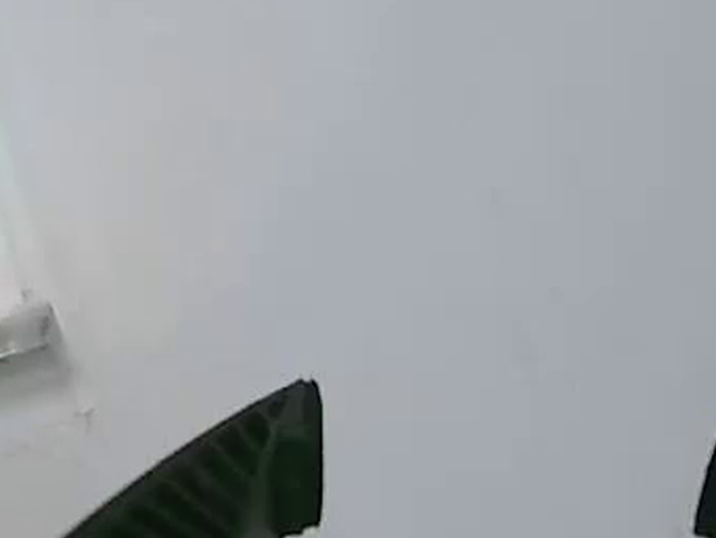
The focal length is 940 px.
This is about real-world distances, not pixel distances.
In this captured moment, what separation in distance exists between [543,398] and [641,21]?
0.20 m

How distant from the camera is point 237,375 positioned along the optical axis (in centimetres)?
63.1

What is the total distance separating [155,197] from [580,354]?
302 mm

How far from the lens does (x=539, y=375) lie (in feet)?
1.67

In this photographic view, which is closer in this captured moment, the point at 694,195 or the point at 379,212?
the point at 694,195

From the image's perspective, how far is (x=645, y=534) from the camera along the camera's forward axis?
0.50 meters

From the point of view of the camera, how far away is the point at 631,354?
0.48 m

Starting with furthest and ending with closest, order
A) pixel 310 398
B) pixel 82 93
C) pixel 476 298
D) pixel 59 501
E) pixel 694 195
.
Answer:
pixel 59 501 → pixel 82 93 → pixel 476 298 → pixel 694 195 → pixel 310 398

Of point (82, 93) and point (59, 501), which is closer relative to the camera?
point (82, 93)

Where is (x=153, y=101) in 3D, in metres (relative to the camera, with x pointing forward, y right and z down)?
(0.614, -0.132, -0.109)

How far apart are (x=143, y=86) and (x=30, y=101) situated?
0.358ft

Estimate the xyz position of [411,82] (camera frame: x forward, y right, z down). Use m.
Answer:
(0.507, 0.029, -0.101)

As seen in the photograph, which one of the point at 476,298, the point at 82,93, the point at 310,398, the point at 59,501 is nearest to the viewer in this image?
the point at 310,398

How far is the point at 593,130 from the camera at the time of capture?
0.46 m

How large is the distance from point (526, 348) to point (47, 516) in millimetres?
453

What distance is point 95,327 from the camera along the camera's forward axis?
695mm

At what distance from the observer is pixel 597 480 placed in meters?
0.51

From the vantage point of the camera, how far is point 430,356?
1.790 ft

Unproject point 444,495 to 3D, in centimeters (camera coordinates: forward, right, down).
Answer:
(56.4, 5.2, 13.3)

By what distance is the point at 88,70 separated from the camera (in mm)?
638

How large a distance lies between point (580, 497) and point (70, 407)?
401mm

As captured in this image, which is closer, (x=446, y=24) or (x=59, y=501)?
(x=446, y=24)
